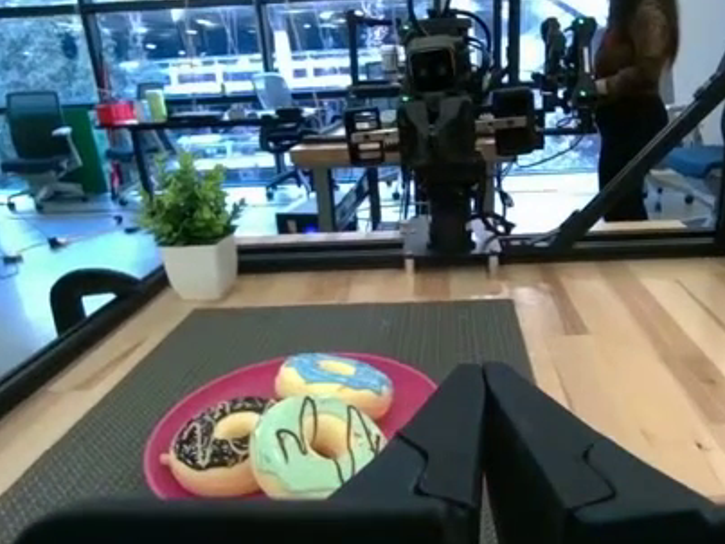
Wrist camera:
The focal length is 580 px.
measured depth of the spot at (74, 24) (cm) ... 420.9
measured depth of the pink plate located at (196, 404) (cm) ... 43.4
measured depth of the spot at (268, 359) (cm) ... 54.4
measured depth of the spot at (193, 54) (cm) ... 398.2
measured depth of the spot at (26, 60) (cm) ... 433.3
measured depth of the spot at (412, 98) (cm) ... 56.7
